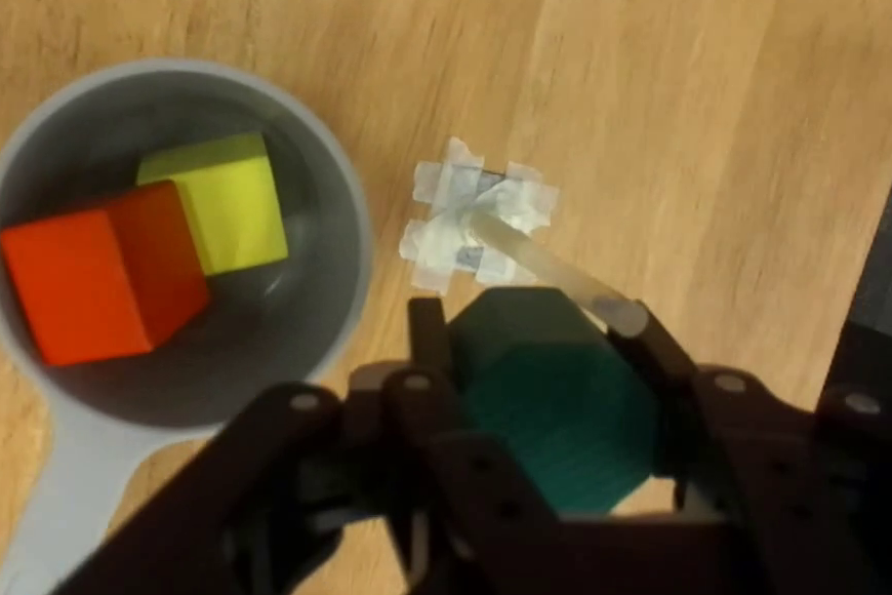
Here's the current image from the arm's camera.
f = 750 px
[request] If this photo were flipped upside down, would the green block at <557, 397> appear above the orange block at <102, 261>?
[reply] yes
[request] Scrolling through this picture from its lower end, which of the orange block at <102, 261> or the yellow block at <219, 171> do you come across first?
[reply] the orange block
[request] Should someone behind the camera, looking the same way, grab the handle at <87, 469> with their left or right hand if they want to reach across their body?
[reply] right
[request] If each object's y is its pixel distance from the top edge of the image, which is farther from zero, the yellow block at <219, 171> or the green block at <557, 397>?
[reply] the green block
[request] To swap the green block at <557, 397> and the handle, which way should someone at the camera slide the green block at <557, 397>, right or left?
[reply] left
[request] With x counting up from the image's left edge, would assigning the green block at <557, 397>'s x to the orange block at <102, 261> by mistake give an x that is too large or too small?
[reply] too large
